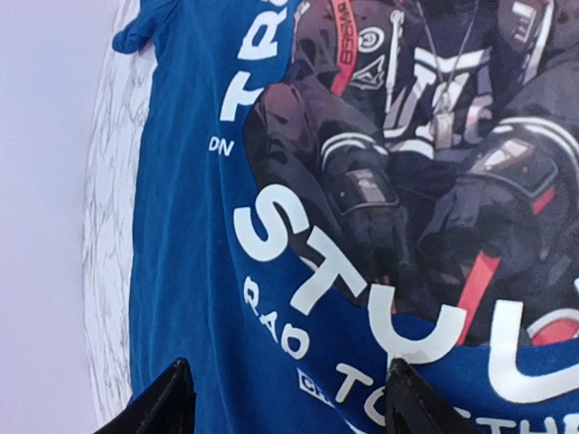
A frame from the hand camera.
Operator: Please tell me the depth of the point at 567,242 as seen from the camera.
Robot: 62 millimetres.
Operator: Who is nearer to the camera, the point at 151,392 or the point at 400,69?
Robot: The point at 151,392.
Operator: What's the distance to the point at 450,196 from the camera position?
Robot: 83 millimetres.
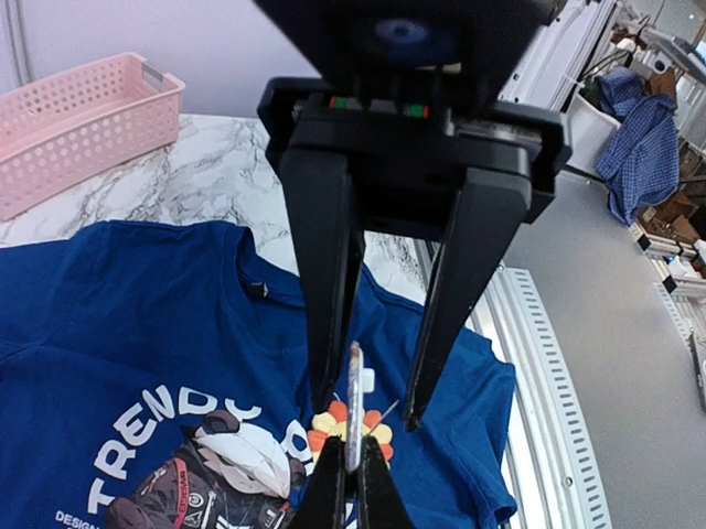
Operator: Please tell me the depth of the point at 361,126 as seen from the camera.
Robot: 100 millimetres.
Operator: Who is nearer to the camera, the point at 609,265 or the point at 495,227?
Robot: The point at 495,227.
Operator: What's the distance to the point at 417,431 from the camera position?
Robot: 279 millimetres.
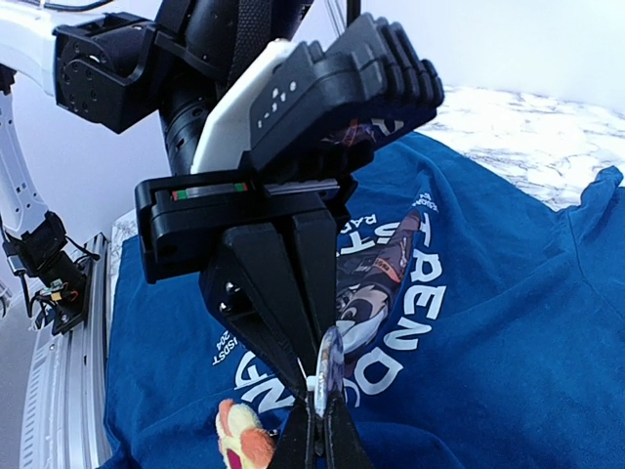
Operator: Please tell me the depth of the point at 174,163 as seen from the camera.
Robot: 156 millimetres.
Operator: Who is nearer to the camera, the point at 334,18 or the point at 579,268?
Robot: The point at 579,268.
Operator: What's the distance to the point at 246,39 from the camera position?
Robot: 132 millimetres.
